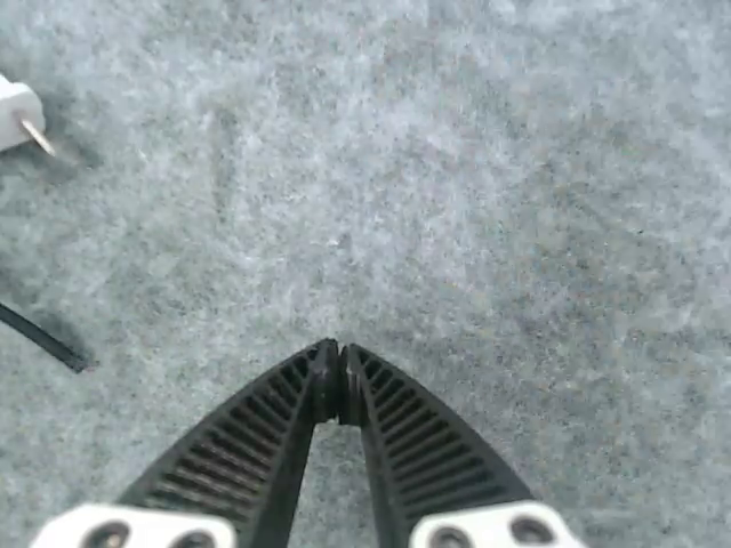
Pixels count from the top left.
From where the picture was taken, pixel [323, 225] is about 14 cm away.
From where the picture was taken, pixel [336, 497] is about 13 cm away.
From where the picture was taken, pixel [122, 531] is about 7 cm away.
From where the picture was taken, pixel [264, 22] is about 14 cm away.
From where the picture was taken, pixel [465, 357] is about 14 cm away.
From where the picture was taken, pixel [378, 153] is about 14 cm away.
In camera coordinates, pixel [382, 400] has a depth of 11 cm.
